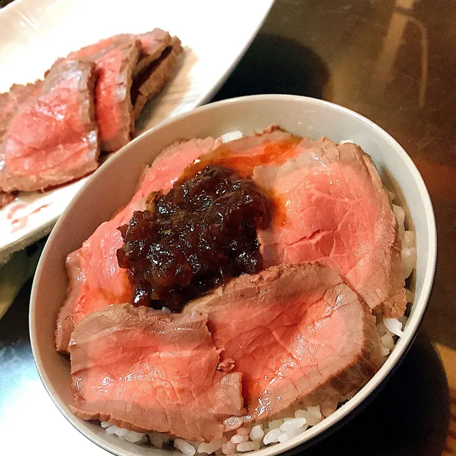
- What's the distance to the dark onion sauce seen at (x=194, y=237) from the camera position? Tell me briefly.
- Estimated at 223 millimetres.
